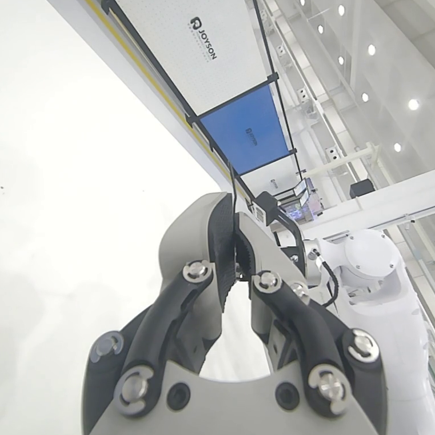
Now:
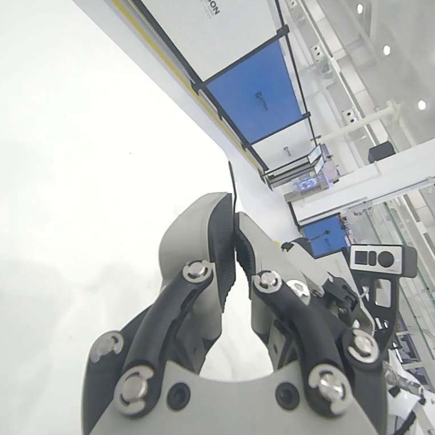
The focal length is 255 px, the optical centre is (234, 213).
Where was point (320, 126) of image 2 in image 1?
[306, 161]
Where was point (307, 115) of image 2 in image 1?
[293, 151]
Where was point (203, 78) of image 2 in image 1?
[197, 113]
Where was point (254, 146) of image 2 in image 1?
[243, 177]
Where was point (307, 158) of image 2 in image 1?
[293, 191]
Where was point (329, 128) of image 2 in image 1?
[313, 163]
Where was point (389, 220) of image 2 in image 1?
hidden
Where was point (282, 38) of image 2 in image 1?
[271, 83]
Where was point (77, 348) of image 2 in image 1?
hidden
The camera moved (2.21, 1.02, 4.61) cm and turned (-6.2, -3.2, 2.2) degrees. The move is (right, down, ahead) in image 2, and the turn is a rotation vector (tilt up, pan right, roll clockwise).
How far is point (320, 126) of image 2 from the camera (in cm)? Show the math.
Same point in image 1: (306, 161)
Lens distortion: small
Corrected for the turn = (306, 161) rotated by (6.2, 3.2, -2.2) degrees = (321, 127)
Shift in x = 321 − 320 = 1 px, too small to triangulate
Depth by eye ≈ 479.1 cm
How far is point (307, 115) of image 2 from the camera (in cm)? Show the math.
Same point in image 1: (293, 151)
Lens distortion: small
Corrected for the turn = (293, 151) rotated by (6.2, 3.2, -2.2) degrees = (307, 117)
Shift in y = 117 − 115 = 2 px, too small to triangulate
Depth by eye ≈ 319.9 cm
